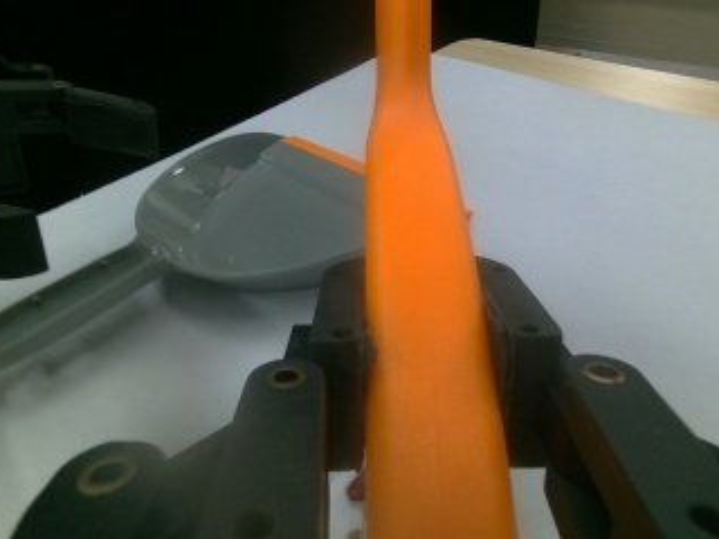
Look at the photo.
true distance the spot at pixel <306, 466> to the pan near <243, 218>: 27.4 cm
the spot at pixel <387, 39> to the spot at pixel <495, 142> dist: 25.3 cm
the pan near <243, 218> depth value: 31.3 cm
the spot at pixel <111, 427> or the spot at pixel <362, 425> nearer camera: The spot at pixel <362, 425>
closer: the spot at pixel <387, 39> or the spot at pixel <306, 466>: The spot at pixel <306, 466>
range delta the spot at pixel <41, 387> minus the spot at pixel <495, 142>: -8.9 cm
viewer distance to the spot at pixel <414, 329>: 8.1 cm
